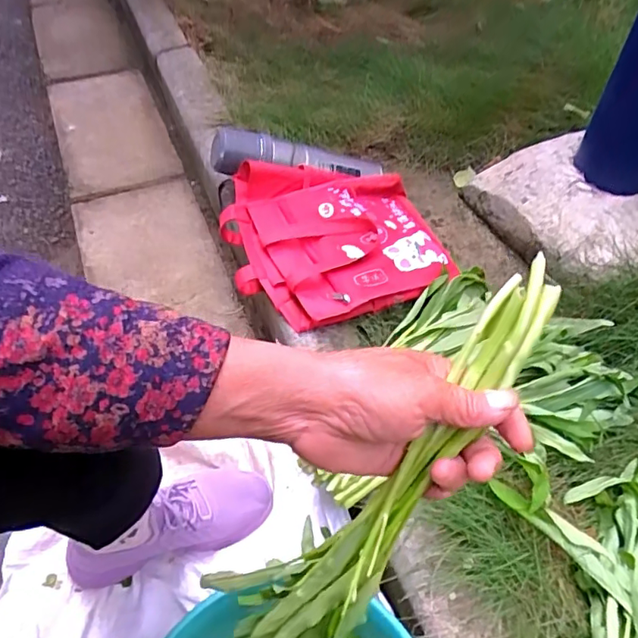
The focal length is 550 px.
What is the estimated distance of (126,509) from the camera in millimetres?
480

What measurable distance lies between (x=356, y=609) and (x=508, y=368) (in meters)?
0.179

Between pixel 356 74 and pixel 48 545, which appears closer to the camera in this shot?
pixel 48 545

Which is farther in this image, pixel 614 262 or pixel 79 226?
pixel 79 226

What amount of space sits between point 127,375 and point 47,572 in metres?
0.525

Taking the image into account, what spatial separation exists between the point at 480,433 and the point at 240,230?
57.5cm

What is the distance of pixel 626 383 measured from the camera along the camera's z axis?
0.640m

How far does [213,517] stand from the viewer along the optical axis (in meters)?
0.664

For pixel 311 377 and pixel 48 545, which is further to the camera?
pixel 48 545

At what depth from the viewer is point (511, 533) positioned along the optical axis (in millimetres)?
540

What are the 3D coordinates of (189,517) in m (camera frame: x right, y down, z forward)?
(-0.149, 0.229, 0.632)

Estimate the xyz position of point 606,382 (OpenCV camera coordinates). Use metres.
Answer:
(0.341, 0.075, 0.652)

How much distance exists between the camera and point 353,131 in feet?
3.340

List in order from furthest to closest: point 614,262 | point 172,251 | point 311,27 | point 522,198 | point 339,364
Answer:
1. point 311,27
2. point 172,251
3. point 522,198
4. point 614,262
5. point 339,364

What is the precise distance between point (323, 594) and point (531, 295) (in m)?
0.217

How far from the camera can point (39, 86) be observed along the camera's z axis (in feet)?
4.982

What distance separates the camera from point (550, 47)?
1087mm

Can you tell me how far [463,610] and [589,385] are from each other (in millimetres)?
304

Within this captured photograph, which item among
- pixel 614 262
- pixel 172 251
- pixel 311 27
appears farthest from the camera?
pixel 311 27

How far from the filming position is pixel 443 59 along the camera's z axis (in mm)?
1115

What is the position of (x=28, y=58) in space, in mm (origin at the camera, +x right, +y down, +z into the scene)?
(-850, -761, 1607)

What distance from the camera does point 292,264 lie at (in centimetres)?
75.3

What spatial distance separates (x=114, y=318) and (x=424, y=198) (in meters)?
0.814
